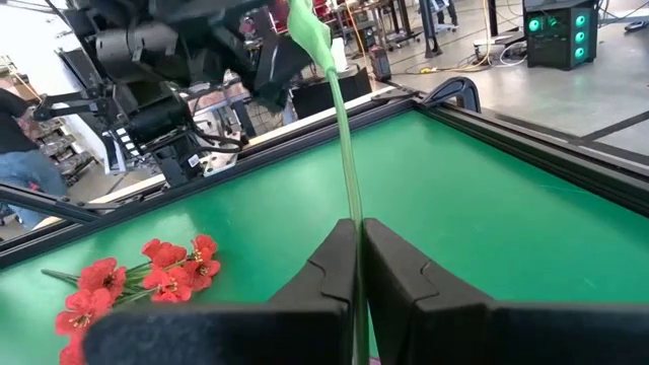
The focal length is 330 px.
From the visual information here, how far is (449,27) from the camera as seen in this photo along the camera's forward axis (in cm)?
471.5

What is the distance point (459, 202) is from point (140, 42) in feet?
0.999

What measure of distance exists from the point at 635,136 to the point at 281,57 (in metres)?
2.222

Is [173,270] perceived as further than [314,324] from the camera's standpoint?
Yes

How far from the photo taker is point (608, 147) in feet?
5.592

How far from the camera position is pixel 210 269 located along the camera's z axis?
281 millimetres

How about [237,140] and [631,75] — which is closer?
[237,140]

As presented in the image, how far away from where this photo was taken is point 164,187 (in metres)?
0.498

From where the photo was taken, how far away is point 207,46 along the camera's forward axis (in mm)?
258

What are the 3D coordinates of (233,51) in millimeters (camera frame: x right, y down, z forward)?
(-74, -108, 266)

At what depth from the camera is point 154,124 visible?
0.442m

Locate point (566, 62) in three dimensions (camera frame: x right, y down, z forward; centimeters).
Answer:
(209.9, -105.5, 281.3)

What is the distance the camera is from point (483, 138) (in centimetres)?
35.1

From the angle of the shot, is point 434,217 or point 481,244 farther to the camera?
point 434,217

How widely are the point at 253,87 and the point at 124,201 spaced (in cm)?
33.6

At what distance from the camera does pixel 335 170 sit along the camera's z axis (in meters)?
0.411

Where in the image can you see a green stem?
[343, 121]

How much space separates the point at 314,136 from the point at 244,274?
275mm
